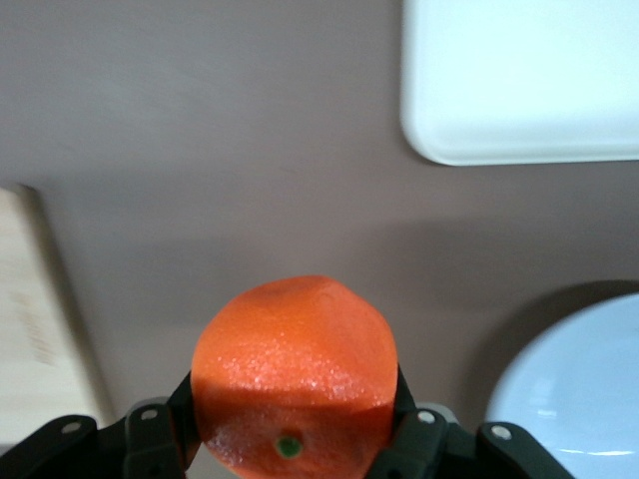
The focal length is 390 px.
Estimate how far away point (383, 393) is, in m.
0.12
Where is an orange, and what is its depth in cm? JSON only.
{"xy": [294, 371], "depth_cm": 11.2}
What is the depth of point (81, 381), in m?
0.34
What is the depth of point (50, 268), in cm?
30.9
